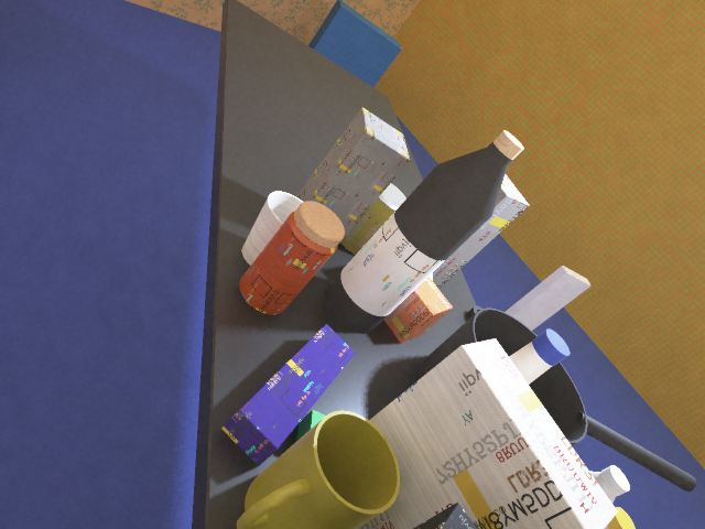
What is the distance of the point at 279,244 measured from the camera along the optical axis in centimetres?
56.6

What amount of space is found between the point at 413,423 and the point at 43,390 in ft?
3.738

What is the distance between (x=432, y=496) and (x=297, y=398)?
161 mm

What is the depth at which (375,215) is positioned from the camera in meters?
0.785

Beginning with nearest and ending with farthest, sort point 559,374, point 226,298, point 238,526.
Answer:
point 238,526, point 226,298, point 559,374

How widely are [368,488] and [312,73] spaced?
1083 millimetres

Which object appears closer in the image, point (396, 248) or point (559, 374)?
point (396, 248)

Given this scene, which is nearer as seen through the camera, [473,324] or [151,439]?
[473,324]

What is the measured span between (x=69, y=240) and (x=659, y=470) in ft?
5.170

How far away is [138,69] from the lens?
2.458 meters

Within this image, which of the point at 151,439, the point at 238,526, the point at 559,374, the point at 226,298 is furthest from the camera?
the point at 151,439

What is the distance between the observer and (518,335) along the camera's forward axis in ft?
2.529

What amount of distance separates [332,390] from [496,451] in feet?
0.829

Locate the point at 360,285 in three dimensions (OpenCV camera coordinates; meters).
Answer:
(0.010, 0.027, 0.664)

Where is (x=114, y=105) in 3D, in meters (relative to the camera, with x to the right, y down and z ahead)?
(-0.986, -0.658, 2.160)

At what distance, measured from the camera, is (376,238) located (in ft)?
2.150

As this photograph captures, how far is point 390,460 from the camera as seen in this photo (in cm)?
43.6

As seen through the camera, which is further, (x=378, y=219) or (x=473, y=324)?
(x=378, y=219)

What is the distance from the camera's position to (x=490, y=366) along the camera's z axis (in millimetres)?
411

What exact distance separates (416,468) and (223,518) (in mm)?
164

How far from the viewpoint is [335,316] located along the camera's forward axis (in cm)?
69.5

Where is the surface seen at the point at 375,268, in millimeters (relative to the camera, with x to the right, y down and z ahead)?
(28, 5, 649)

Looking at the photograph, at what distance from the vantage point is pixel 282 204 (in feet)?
2.193
